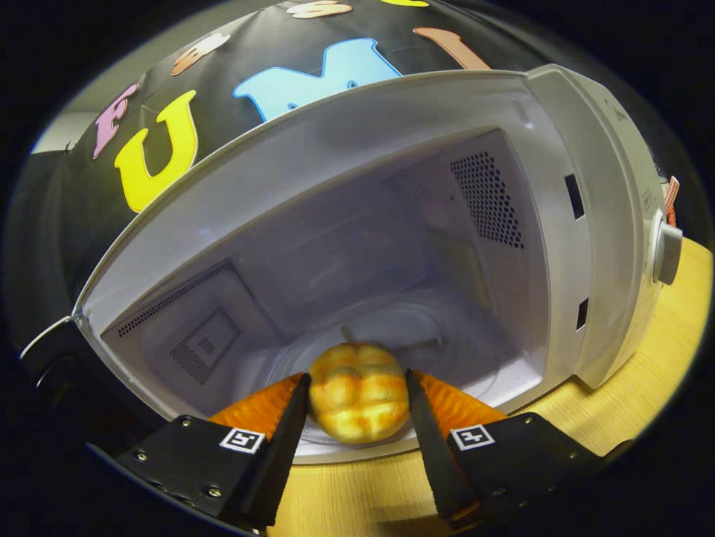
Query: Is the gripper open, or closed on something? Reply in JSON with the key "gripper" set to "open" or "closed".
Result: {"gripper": "closed"}
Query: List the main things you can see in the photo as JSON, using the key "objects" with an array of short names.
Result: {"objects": ["microwave", "round golden bun", "gripper fingers", "colourful letters", "black cloth", "wooden table"]}
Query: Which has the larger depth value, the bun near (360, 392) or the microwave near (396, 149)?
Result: bun
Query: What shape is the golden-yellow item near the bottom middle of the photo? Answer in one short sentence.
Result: It is round, with grooves dividing its surface into bumps.
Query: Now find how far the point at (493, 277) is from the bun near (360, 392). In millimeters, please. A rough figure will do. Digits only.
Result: 129
